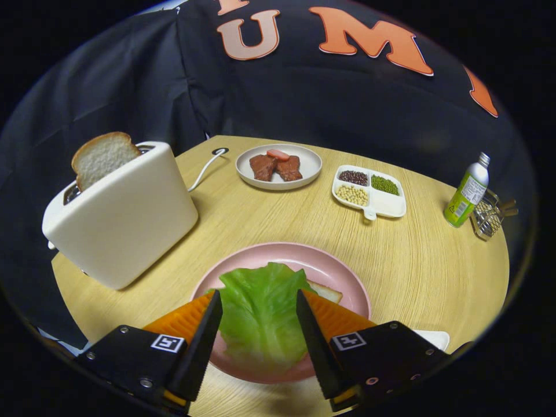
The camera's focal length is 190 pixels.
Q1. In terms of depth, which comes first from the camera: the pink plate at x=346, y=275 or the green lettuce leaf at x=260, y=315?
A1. The green lettuce leaf

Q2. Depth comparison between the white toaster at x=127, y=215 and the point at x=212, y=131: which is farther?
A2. The point at x=212, y=131

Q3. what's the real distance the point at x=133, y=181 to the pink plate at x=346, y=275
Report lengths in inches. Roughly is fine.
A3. 11 inches

